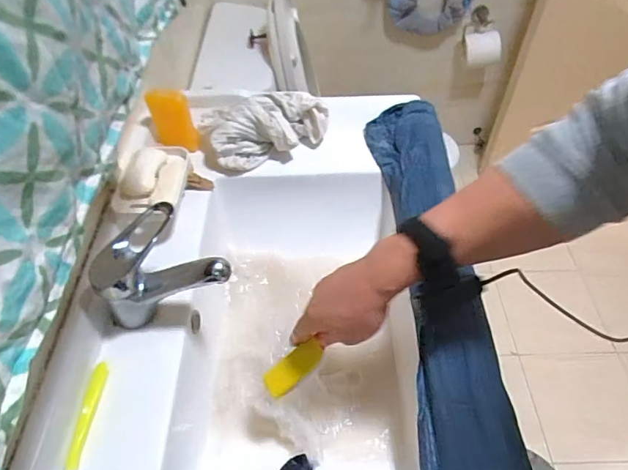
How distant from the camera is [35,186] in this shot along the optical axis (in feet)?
0.72

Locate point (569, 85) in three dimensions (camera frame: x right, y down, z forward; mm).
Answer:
(883, -519, 1557)

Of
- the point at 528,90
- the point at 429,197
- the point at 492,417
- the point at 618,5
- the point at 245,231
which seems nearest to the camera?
the point at 492,417

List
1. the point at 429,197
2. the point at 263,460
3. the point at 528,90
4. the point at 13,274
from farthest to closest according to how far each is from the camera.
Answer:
the point at 528,90 > the point at 429,197 > the point at 263,460 > the point at 13,274

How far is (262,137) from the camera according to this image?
2.376 ft

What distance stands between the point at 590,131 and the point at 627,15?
1.42 metres

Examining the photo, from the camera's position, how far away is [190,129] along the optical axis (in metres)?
0.74

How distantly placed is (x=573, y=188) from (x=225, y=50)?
4.231 feet

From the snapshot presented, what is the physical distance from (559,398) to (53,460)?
134.2 cm

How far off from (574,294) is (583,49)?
0.86 meters

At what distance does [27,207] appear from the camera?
218 mm

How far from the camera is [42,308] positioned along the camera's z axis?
0.22 metres

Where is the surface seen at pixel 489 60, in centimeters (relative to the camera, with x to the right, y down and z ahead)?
(63.5, -63.1, 162.6)

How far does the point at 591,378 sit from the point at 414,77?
4.022 feet

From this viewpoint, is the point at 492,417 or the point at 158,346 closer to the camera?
the point at 492,417

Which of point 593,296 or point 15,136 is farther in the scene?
point 593,296

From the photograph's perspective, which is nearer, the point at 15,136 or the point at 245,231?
the point at 15,136

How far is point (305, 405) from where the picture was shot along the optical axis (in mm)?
567

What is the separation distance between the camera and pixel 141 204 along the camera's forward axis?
24.08 inches

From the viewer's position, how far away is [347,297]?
1.475 ft

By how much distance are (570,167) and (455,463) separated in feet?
0.98

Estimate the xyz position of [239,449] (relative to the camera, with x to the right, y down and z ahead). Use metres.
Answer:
(-0.094, 0.273, 0.574)

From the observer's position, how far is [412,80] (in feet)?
5.88
